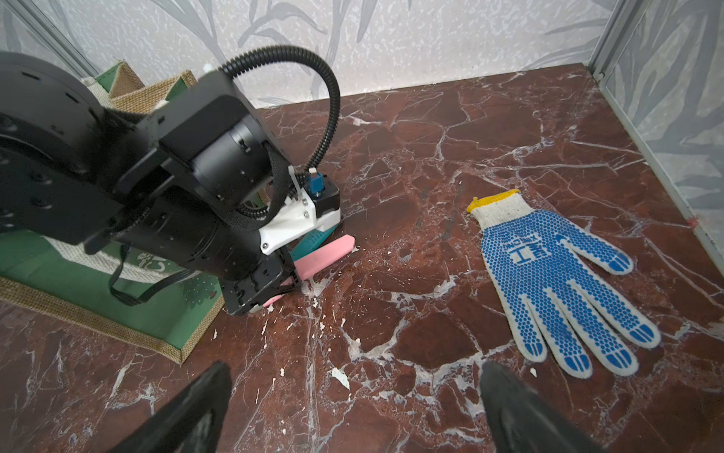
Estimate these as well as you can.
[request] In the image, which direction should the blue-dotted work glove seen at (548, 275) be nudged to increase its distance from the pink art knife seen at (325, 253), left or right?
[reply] right
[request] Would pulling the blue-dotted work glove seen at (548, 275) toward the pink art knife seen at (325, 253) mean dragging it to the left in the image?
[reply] yes
